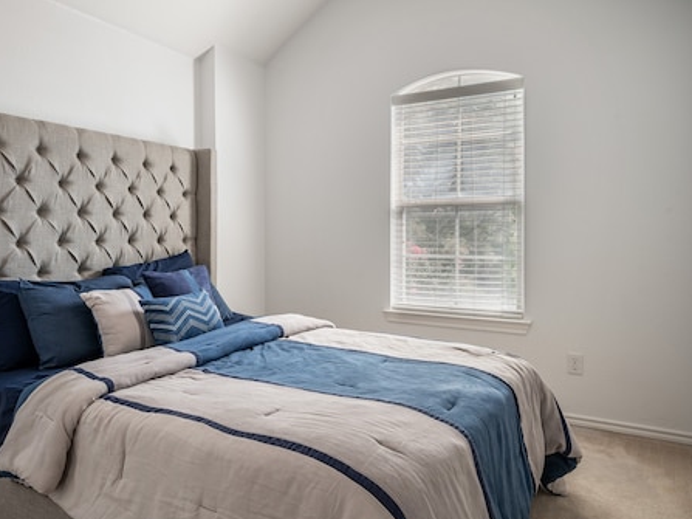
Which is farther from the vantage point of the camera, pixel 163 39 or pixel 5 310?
pixel 163 39

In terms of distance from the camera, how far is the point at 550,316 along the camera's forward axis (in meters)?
3.32

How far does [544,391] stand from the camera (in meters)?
2.33

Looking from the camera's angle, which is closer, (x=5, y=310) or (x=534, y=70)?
(x=5, y=310)

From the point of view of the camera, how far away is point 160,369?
192cm

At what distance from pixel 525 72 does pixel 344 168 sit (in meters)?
1.28

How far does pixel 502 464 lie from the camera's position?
169 cm

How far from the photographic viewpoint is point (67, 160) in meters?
2.63

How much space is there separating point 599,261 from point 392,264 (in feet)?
4.06

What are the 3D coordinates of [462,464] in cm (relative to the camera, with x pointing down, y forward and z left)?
(52, 144, -29)

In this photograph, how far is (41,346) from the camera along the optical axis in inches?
84.6

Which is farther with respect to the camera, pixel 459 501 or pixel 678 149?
pixel 678 149

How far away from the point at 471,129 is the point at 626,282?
1249mm

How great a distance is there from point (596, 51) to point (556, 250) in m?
1.12

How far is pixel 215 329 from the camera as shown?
2.61 m

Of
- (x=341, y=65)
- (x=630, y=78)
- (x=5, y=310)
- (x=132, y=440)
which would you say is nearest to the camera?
(x=132, y=440)

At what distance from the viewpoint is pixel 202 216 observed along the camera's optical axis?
348cm

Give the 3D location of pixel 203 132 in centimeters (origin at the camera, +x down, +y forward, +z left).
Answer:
(-86, 366, 97)

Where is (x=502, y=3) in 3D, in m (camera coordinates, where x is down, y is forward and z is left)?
(-1.53, 3.35, -0.92)

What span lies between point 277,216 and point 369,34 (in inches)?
56.2

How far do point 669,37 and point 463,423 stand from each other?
2542mm

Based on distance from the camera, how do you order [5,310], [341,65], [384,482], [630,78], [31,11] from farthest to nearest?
[341,65]
[630,78]
[31,11]
[5,310]
[384,482]

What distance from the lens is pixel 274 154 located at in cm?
412
